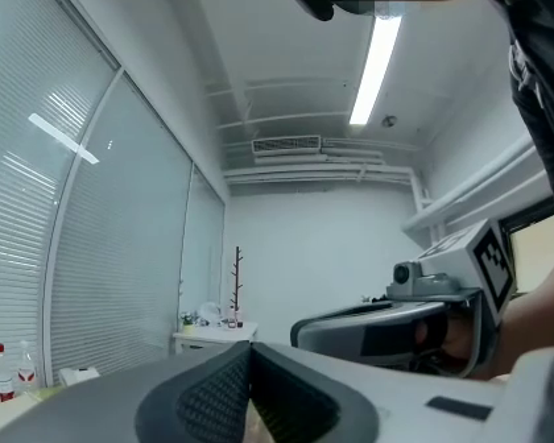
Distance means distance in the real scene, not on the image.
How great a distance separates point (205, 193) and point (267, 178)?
1090 millimetres

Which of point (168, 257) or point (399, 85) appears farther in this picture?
point (399, 85)

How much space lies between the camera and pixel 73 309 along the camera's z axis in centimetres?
54.8

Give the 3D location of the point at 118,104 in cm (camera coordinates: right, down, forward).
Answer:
(-89.7, -72.7, 88.0)

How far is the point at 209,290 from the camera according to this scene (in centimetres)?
210.7

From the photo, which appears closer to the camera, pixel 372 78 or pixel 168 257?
pixel 168 257

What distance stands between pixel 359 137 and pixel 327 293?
2.32 meters

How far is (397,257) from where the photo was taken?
2777 mm

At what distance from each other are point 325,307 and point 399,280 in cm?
272.5

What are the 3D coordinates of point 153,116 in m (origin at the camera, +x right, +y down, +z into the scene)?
(-0.878, -0.808, 1.235)

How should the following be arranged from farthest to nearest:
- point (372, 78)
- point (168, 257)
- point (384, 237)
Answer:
1. point (384, 237)
2. point (372, 78)
3. point (168, 257)

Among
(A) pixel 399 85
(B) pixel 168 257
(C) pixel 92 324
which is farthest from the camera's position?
(A) pixel 399 85

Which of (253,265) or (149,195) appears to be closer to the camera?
(149,195)

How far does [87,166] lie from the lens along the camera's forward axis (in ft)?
2.31

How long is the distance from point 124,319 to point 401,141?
154.47 inches

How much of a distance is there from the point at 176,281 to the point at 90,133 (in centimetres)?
121.2

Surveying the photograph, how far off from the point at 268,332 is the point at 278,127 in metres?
2.92

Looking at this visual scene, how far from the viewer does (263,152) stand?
8.980ft

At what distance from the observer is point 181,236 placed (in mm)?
1592

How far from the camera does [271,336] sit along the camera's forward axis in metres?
2.47

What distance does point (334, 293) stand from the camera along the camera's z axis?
8.689 ft

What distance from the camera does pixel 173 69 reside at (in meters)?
1.44

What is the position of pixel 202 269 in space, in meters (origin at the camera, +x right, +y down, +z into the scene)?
(-0.787, 0.508, 1.967)
